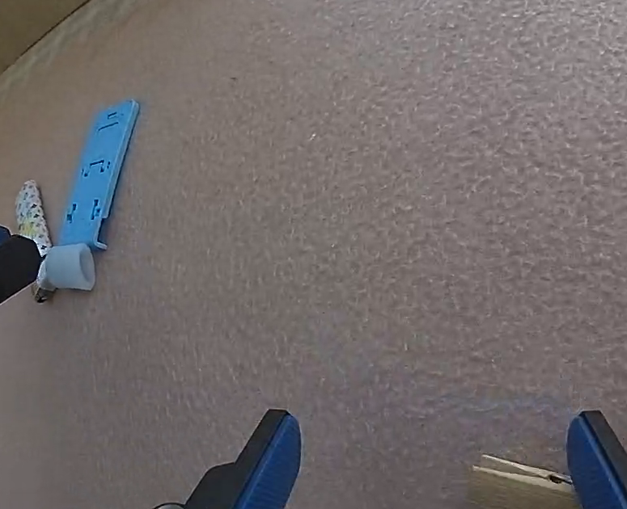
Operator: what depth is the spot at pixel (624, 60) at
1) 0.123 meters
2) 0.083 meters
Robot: 1) 0.123 meters
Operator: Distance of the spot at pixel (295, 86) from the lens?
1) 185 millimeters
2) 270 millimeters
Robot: 1) 185 millimeters
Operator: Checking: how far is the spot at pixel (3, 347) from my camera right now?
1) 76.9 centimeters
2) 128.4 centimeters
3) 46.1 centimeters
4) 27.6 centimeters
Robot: 4) 27.6 centimeters
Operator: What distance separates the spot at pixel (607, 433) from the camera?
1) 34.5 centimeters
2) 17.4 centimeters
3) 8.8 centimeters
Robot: 3) 8.8 centimeters
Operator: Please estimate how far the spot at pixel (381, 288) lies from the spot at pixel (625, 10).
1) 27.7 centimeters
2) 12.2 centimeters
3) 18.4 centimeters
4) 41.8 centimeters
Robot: 2) 12.2 centimeters
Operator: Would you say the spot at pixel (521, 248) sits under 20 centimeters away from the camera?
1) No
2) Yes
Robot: 2) Yes
